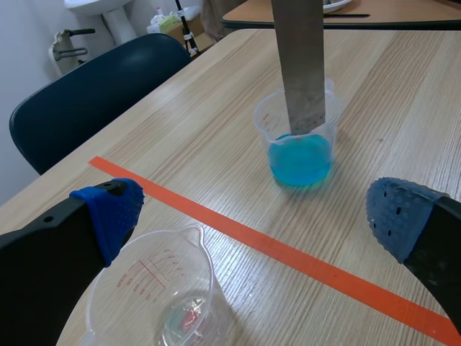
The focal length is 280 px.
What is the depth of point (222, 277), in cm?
27.9
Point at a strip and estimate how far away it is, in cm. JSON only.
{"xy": [418, 317], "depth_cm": 22.0}
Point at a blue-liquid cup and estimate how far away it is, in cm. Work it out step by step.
Location: (301, 158)
Opposite edges: (262, 139), (334, 134)
Apparent size = √((334 − 262)² + (139 − 134)²) = 72 px
Actual size ≈ 7.4 cm
Distance = focal length × actual size / apparent size = 280 × 7.4 / 72 = 28.8 cm
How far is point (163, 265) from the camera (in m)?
0.249
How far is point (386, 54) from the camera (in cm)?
50.1
